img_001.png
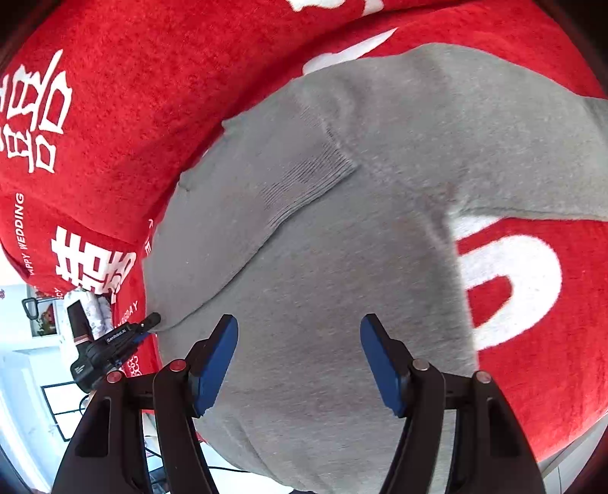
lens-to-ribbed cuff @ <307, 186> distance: 7 inches
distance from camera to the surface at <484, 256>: 4 inches
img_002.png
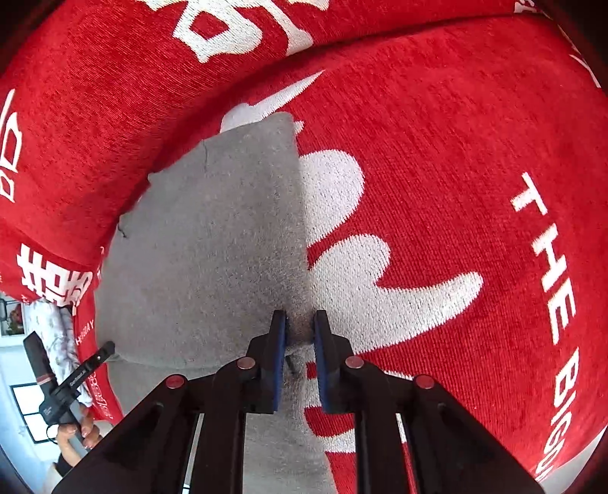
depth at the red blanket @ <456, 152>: 4 inches
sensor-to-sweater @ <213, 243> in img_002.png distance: 6 inches
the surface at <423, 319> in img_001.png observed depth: 5 inches
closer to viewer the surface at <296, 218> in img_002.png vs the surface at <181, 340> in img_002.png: the surface at <296, 218> in img_002.png
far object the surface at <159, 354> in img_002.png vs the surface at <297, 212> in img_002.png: the surface at <159, 354> in img_002.png
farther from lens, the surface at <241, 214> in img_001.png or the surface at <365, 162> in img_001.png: the surface at <241, 214> in img_001.png
